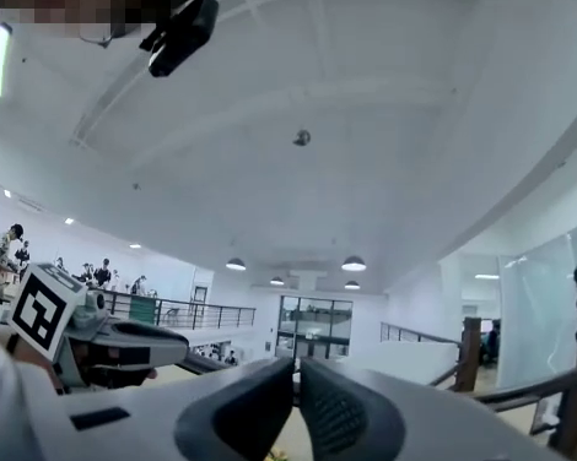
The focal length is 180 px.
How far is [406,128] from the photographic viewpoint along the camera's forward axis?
6.943ft

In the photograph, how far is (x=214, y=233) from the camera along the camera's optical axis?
5104 mm

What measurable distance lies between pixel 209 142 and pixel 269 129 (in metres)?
1.001

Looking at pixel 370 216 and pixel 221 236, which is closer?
pixel 370 216

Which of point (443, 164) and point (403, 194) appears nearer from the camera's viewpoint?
point (443, 164)

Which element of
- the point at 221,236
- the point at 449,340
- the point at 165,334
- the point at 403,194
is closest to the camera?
the point at 165,334

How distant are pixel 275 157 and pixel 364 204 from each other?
1923 millimetres

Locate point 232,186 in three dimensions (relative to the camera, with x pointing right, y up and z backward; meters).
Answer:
(-1.102, 0.881, -3.668)

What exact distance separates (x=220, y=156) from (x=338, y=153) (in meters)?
1.891

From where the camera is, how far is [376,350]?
5.122 ft

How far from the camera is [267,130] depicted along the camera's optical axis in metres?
2.557

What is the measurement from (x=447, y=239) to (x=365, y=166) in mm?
1639

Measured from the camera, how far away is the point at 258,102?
2.211 metres

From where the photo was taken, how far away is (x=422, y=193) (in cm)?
263.3

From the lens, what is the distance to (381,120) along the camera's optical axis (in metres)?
2.136

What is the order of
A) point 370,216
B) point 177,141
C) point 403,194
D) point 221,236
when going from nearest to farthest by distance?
point 177,141
point 403,194
point 370,216
point 221,236

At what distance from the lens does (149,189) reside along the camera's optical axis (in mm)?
3432

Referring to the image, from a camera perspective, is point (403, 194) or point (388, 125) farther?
point (403, 194)

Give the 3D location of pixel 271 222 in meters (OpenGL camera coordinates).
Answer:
(-0.411, 0.202, -4.642)

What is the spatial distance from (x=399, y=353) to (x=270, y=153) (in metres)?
3.202

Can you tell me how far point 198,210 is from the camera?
173.28 inches

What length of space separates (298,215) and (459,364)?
3.841 meters

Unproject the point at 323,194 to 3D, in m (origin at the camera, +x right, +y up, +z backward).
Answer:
(0.662, 0.704, -3.556)
